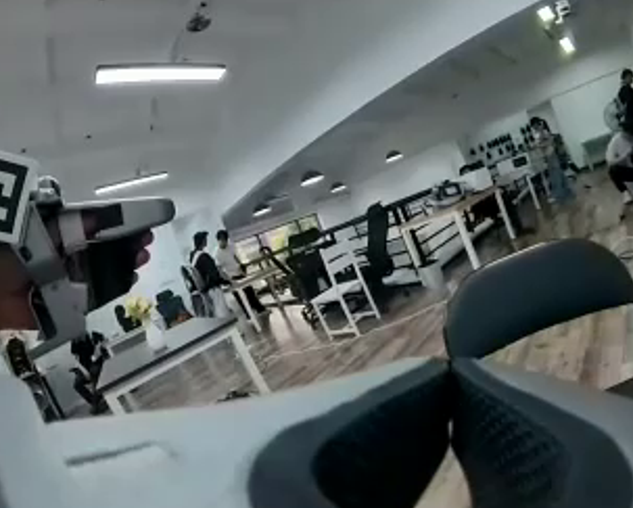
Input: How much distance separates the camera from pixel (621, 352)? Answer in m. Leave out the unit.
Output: 0.95
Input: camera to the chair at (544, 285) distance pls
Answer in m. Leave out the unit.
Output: 0.57
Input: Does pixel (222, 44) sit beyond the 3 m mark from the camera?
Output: Yes.
